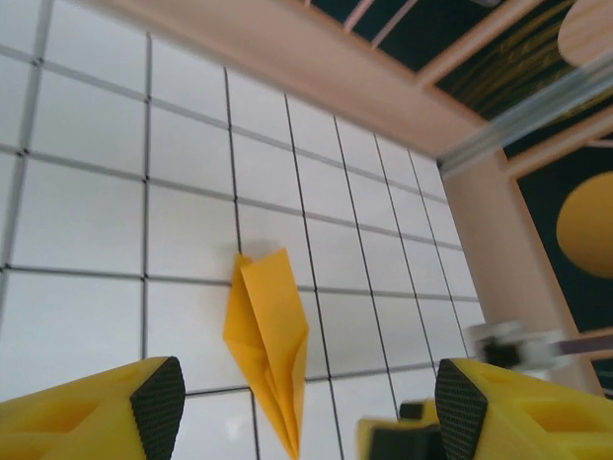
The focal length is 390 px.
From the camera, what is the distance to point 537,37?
0.61m

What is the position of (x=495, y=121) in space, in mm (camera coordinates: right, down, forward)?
(384, -220, 794)

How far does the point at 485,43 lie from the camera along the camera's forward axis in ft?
1.98

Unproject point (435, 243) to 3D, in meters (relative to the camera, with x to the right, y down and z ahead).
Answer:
(0.230, 0.024, 0.694)

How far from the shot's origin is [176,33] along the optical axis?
1.588ft

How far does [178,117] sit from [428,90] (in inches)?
17.66

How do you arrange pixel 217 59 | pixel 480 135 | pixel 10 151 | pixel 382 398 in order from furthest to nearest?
1. pixel 480 135
2. pixel 217 59
3. pixel 382 398
4. pixel 10 151

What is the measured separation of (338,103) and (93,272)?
0.48 metres

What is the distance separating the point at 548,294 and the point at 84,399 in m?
0.80

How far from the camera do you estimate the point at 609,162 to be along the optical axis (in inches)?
26.47

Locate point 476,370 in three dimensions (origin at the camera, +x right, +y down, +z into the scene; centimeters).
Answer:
(3.5, 2.9, 8.1)

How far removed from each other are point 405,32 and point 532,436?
0.60 meters

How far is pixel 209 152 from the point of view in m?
0.44

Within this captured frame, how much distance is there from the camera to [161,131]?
1.356ft

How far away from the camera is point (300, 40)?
1.787ft

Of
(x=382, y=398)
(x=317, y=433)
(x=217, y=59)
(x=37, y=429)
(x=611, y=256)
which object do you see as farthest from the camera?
(x=611, y=256)

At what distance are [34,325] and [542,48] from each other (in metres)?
0.77

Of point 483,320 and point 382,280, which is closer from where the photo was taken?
point 382,280

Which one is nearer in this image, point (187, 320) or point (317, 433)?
point (187, 320)

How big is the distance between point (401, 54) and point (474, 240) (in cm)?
42.1

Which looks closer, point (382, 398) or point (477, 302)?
point (382, 398)

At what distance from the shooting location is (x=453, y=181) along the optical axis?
88.7 centimetres

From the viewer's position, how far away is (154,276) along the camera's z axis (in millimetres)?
346
